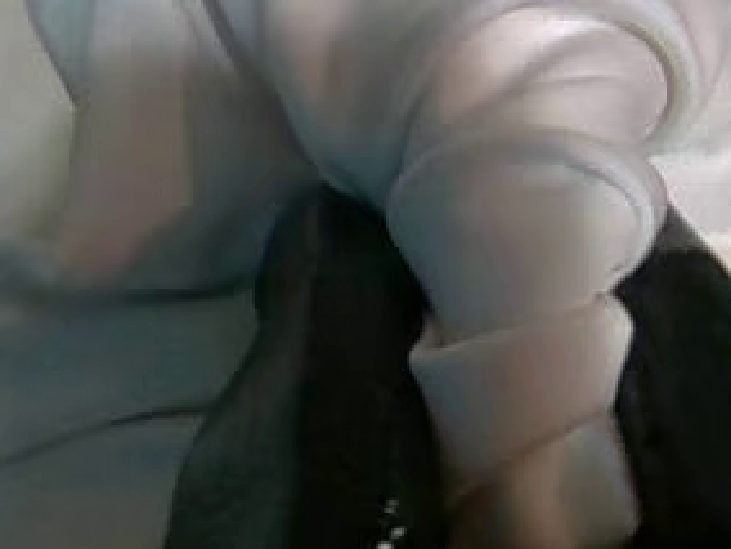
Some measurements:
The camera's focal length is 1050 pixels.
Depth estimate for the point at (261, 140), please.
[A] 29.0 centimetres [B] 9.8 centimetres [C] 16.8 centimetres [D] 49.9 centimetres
B
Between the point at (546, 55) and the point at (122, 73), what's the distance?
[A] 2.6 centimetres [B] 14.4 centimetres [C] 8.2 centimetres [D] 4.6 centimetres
D
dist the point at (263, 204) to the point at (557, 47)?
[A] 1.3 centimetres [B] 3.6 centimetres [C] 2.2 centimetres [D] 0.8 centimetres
B
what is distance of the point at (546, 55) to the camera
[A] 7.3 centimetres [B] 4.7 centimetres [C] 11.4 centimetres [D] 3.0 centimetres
A
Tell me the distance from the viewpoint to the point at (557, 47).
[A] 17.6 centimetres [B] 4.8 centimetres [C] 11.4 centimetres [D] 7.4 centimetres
D
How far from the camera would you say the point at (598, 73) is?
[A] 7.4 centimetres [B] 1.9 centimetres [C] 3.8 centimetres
A
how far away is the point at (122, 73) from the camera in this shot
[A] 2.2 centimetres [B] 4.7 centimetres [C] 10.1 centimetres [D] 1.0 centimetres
C
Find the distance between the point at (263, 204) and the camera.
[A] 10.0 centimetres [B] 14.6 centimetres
A
